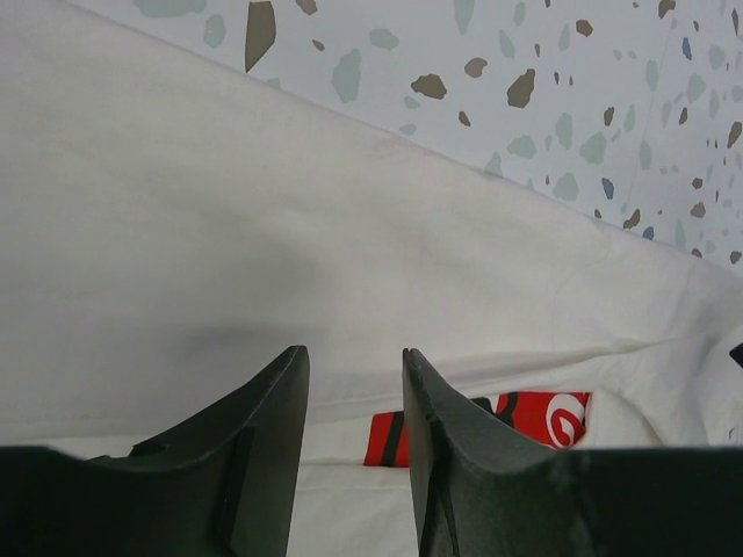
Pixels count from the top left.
The approach depth from the fingertips to the cloth at (200, 221) is about 47 mm.
Lining my fingers up with the cloth at (200, 221) takes a sideways move of 57 mm left.
